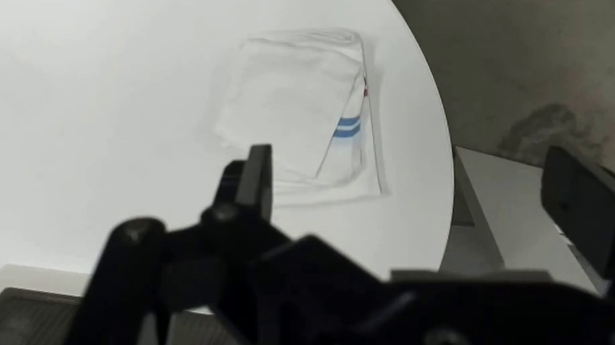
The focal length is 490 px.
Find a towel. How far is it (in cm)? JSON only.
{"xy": [291, 97], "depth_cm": 62.7}
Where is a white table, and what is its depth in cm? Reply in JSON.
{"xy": [50, 100], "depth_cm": 68.5}
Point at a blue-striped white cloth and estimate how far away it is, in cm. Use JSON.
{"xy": [347, 127], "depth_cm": 63.4}
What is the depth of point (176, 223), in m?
0.731
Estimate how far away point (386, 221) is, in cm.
69.1
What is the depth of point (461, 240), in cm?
138.8
